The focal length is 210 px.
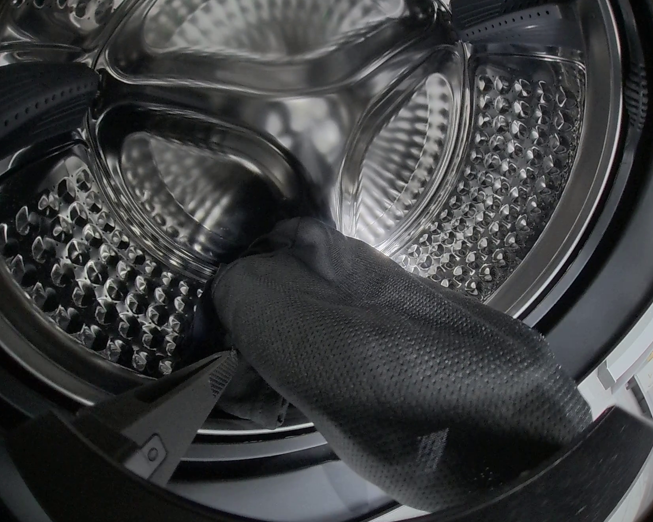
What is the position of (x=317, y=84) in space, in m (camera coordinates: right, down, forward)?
(-0.010, -0.178, 0.165)

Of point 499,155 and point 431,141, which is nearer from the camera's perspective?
point 499,155

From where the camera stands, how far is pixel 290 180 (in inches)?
8.90

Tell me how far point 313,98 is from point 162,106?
16.3cm

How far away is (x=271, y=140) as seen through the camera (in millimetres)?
195

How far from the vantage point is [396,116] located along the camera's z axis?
215 millimetres

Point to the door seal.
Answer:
(613, 219)

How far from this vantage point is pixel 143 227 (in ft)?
0.66

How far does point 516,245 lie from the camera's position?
20.5 cm

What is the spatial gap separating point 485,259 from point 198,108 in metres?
0.40

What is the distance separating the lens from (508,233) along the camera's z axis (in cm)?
21.4

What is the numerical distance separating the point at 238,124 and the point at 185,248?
0.18m

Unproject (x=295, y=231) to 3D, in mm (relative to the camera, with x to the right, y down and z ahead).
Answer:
(-31, -29, 200)

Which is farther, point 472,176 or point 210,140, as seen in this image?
point 472,176

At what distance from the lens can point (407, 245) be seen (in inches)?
14.15

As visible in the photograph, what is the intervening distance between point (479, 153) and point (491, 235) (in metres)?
0.13

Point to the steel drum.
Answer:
(266, 34)

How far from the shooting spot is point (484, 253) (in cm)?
24.3
